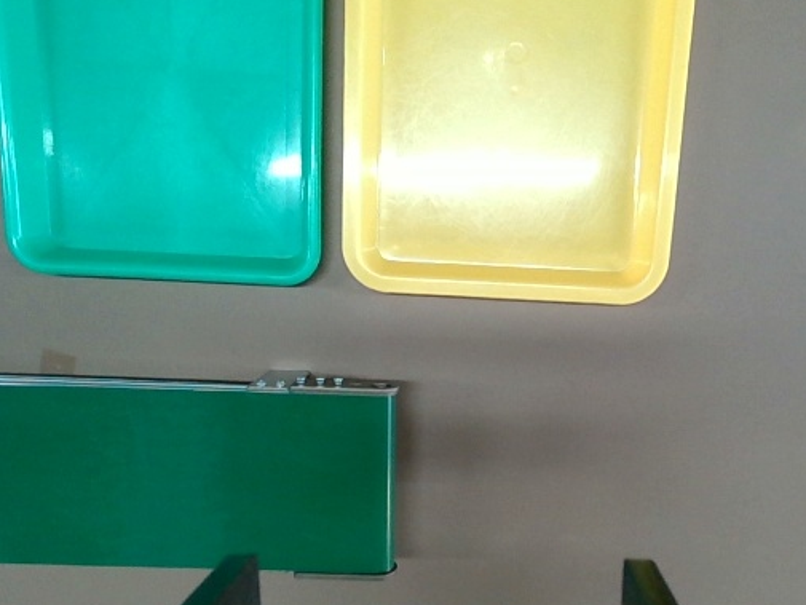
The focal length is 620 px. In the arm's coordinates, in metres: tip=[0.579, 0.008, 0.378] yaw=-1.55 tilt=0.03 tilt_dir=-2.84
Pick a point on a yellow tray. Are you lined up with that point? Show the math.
Yellow tray: pixel (517, 90)
Where the gripper would land: (467, 354)
Error right in the picture ≈ 0.045 m
Error up in the picture ≈ 0.219 m
Picture right, in the arm's axes = (cos(yaw), sin(yaw)) = (cos(-1.55), sin(-1.55)) = (0.021, -1.000)
Picture up, in the arm's axes = (-sin(yaw), cos(yaw)) = (1.000, 0.021)
Move = error right × picture right + error up × picture up = 0.045 × (0.021, -1.000) + 0.219 × (1.000, 0.021) = (0.220, -0.040) m
Goal = tip + move = (0.579, 0.008) + (0.220, -0.040) = (0.799, -0.032) m
Distance to move = √(0.220² + (-0.040)²) = 0.224 m
Lined up (within 0.02 m)? 0.224 ≥ 0.02, so no
